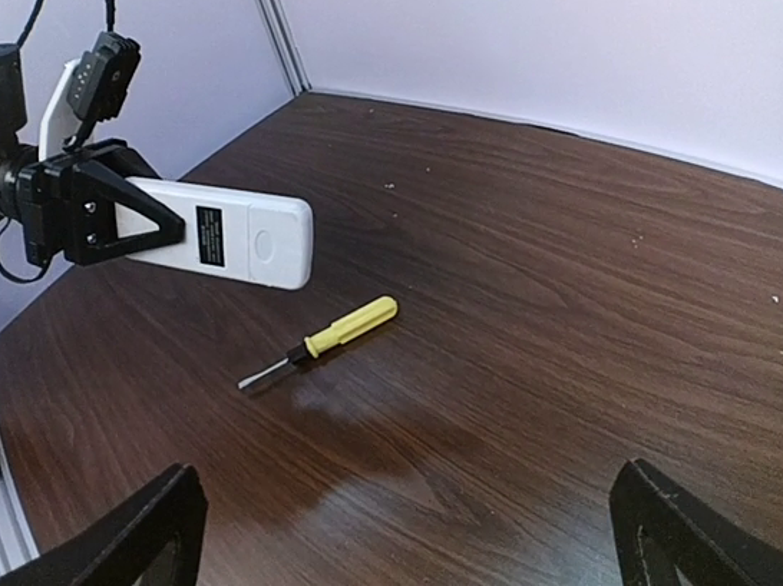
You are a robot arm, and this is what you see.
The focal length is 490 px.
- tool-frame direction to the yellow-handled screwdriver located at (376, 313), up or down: down
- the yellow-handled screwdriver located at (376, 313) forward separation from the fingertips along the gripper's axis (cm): 27.7
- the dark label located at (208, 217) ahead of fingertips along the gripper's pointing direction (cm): 18.6
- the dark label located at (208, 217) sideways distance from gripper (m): left 0.113
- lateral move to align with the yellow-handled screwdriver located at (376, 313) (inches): left 0.9
